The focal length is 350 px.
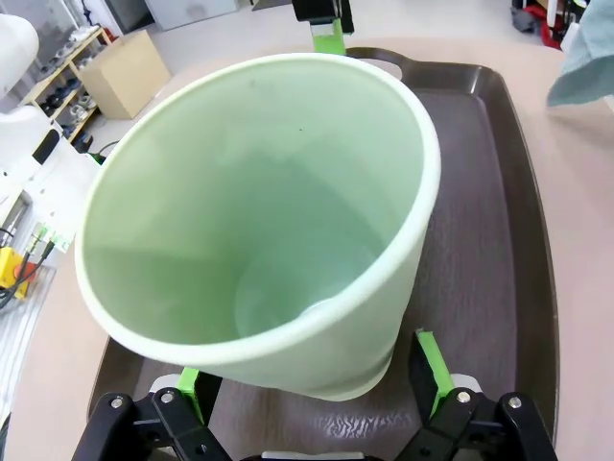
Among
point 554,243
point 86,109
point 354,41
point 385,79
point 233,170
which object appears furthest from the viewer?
point 86,109

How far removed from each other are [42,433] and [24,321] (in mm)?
392

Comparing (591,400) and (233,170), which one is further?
(591,400)

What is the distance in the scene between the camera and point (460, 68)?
0.30 metres

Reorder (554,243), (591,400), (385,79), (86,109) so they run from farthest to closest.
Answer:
1. (86,109)
2. (554,243)
3. (591,400)
4. (385,79)

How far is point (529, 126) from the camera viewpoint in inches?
10.63

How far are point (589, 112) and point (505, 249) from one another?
217 mm

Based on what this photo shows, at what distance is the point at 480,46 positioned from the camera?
1.168 ft

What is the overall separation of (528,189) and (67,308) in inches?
16.15

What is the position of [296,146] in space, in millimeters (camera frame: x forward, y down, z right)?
(110, -30, -5)

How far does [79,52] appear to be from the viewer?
6.580 feet

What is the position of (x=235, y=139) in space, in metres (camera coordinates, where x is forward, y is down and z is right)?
(0.105, -0.031, -0.024)

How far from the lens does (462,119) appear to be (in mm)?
286

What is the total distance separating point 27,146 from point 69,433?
39.2cm

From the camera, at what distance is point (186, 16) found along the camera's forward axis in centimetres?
302.9

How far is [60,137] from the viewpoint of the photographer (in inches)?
16.75

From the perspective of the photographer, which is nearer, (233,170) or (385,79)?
(385,79)

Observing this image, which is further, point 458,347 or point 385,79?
point 458,347

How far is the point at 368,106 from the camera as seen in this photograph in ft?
0.28

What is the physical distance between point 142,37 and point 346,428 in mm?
2723

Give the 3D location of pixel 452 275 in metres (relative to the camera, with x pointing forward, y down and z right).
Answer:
(0.212, 0.024, 0.091)

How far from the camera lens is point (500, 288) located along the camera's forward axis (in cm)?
19.9

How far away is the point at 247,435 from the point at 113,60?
8.438 ft
